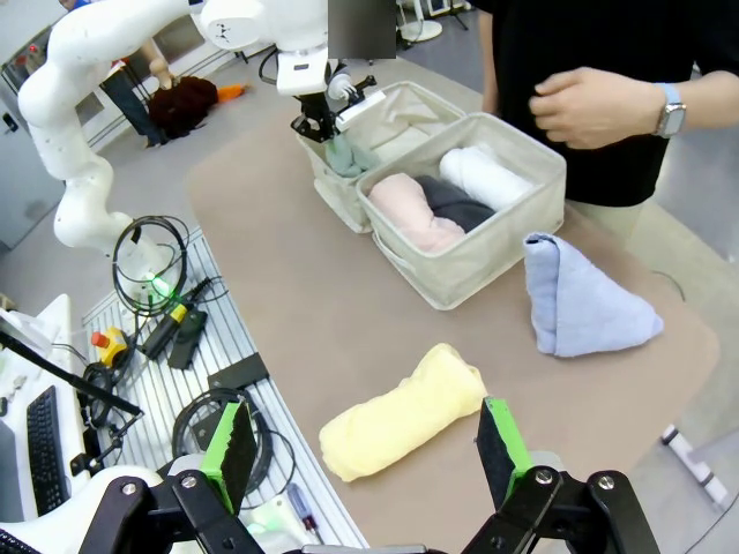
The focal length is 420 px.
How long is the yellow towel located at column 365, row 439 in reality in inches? The real-world length of the yellow towel located at column 365, row 439 comes to approximately 9.0 inches.
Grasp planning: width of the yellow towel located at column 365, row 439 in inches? The yellow towel located at column 365, row 439 has a width of 3.1 inches.
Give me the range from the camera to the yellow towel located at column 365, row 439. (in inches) The scene depth at the yellow towel located at column 365, row 439 is 19.6 inches.
